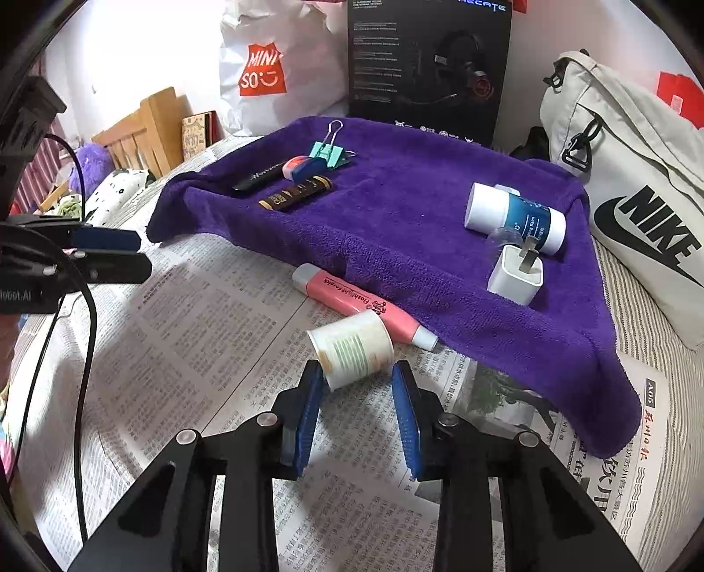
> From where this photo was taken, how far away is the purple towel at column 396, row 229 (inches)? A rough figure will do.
approximately 7 in
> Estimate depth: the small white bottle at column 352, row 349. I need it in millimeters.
approximately 113 mm
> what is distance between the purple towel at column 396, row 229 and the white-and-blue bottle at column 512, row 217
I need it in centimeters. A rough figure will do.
approximately 8 cm
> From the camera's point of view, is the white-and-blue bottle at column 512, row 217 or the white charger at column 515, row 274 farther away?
the white-and-blue bottle
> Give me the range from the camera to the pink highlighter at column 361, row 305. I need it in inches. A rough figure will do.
approximately 5 in
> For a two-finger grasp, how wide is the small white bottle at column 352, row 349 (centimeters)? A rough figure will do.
approximately 3 cm
